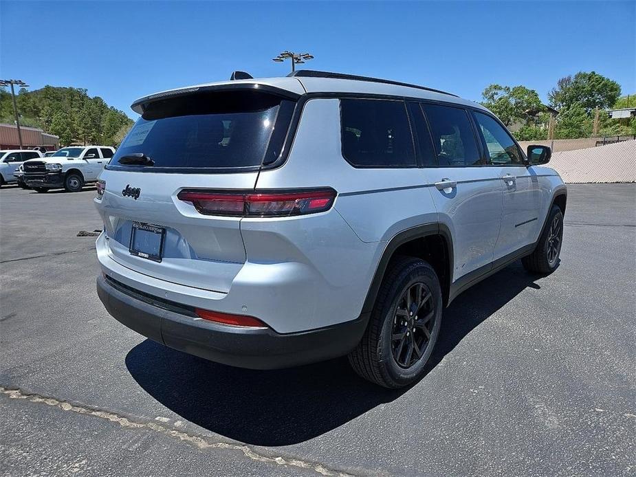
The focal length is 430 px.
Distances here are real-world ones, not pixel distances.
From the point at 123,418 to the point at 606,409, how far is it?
2.87 metres

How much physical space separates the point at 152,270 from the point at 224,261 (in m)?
0.57

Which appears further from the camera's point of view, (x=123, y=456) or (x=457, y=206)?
(x=457, y=206)

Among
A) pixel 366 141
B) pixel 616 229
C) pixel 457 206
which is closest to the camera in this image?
pixel 366 141

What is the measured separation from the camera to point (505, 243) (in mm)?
4020

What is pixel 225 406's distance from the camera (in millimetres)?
2668

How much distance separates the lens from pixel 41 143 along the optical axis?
61875 millimetres

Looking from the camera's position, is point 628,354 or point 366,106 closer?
point 366,106

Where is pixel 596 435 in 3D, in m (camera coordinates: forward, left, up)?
(2.34, -1.51, -1.07)

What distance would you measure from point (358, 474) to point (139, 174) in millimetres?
1969

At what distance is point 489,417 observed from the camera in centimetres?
252

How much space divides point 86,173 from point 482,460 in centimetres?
2173

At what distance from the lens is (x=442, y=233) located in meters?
2.95

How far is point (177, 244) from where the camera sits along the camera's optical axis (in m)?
2.27

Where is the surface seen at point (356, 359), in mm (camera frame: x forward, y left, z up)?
(2602, -233, -730)

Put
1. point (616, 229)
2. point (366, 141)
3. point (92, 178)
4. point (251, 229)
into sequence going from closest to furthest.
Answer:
1. point (251, 229)
2. point (366, 141)
3. point (616, 229)
4. point (92, 178)

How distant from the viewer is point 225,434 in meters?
2.41

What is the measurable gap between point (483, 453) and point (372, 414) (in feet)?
2.10

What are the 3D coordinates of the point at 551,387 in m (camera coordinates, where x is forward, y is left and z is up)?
(2.81, -1.53, -0.98)

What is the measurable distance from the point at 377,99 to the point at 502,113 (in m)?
56.2

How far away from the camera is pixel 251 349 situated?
6.79 feet

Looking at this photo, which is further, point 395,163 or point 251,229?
point 395,163

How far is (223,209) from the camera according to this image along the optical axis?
2.03 meters
